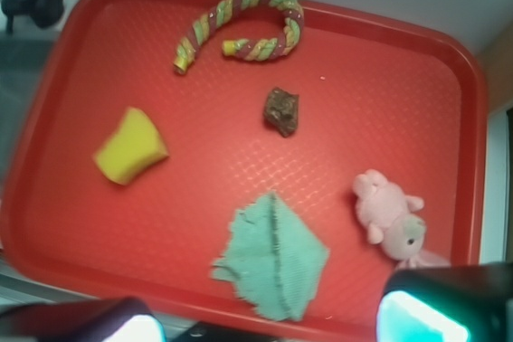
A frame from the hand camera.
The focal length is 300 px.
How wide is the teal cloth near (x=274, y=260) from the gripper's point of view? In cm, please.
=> 9.3 centimetres
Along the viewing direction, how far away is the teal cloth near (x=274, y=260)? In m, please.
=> 0.249 metres
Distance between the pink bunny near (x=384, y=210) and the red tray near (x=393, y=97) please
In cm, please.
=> 13.1 centimetres
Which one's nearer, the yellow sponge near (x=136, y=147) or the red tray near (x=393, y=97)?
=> The yellow sponge
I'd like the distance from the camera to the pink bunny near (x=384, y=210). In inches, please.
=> 9.9 inches
